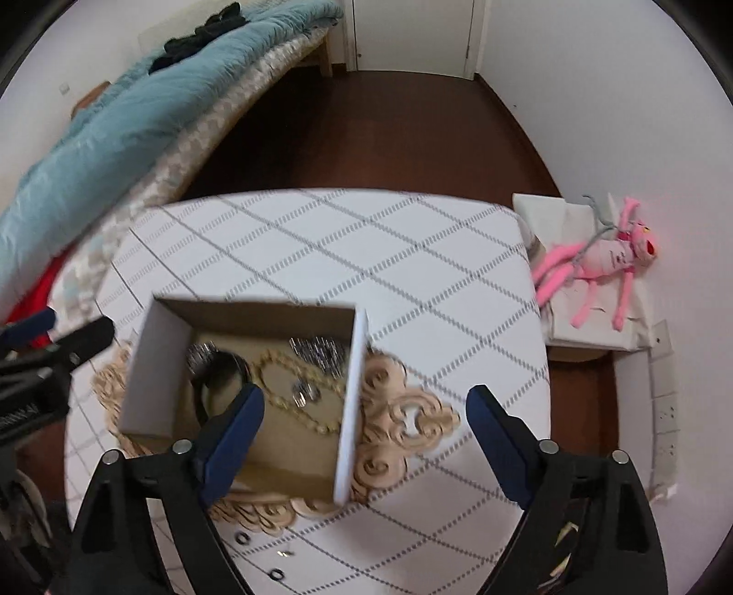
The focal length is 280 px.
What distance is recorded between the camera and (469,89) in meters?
1.369

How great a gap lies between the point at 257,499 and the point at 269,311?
6.14 inches

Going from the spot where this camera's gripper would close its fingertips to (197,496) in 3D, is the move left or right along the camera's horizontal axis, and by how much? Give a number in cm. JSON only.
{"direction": "left", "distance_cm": 4.5}

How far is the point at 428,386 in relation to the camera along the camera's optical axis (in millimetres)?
218

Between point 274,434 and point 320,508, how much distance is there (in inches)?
2.82

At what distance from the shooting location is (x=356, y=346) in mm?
162

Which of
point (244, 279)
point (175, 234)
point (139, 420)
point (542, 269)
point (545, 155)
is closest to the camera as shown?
point (139, 420)

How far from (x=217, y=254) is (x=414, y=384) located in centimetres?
24.5

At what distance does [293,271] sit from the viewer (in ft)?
0.875

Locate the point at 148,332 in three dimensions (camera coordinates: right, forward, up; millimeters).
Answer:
(-174, 178, -17)

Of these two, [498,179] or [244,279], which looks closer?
[244,279]

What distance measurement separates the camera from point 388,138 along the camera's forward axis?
1063mm

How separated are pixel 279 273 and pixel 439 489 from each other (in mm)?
241

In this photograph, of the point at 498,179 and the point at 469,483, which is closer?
the point at 469,483

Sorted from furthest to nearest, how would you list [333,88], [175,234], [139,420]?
[333,88], [175,234], [139,420]

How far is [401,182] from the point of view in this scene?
36.93 inches

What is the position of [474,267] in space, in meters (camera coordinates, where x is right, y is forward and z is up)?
(0.108, 0.262, 0.042)

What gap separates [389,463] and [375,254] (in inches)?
7.42

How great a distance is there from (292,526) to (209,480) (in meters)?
0.166

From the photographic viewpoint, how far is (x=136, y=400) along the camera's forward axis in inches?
6.29

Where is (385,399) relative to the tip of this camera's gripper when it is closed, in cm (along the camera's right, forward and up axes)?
(1.6, 8.6, -3.4)

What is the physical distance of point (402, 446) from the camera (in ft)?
0.655

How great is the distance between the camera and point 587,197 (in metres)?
0.603

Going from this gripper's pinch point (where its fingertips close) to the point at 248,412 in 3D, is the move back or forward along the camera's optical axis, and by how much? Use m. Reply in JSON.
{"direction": "back", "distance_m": 0.035}

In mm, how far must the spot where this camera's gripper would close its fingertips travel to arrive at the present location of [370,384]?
95

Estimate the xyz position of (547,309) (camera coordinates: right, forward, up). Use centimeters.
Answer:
(38.4, 50.7, 0.3)

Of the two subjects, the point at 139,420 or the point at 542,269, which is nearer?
the point at 139,420
